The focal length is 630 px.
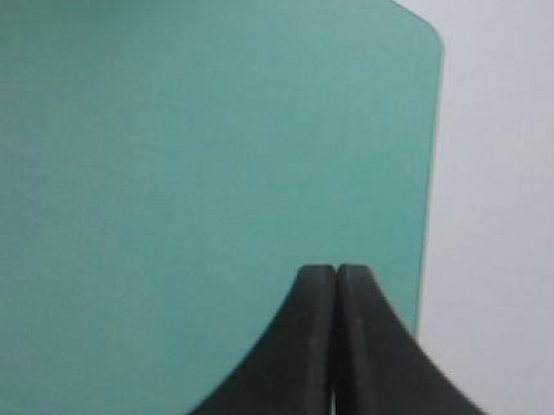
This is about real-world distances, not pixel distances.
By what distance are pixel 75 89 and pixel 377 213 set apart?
10.94 inches

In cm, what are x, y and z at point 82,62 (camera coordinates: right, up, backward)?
(-14.5, 11.0, -48.4)

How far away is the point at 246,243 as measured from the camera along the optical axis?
50.4 centimetres

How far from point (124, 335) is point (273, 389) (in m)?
0.375

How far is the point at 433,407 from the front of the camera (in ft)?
0.248

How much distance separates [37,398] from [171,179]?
0.170m

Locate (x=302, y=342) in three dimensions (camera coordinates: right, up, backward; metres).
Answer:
(0.004, -0.019, -0.091)

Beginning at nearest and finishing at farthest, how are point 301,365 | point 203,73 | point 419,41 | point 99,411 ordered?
point 301,365 → point 99,411 → point 203,73 → point 419,41

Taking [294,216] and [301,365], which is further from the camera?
[294,216]

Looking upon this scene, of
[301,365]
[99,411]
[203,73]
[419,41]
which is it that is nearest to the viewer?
[301,365]

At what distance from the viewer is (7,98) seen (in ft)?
1.469

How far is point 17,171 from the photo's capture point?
436mm

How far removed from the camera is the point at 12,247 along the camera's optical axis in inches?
16.56

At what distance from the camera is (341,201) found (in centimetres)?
56.4

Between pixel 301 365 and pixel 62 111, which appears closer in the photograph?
pixel 301 365

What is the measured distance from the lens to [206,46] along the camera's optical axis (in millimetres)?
544

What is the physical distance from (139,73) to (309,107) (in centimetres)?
15.8

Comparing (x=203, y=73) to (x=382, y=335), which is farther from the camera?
(x=203, y=73)

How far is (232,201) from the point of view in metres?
0.510

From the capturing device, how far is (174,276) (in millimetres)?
466

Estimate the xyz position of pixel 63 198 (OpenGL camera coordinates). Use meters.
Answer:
(-0.143, 0.007, -0.445)

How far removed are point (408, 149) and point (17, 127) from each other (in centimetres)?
35.6
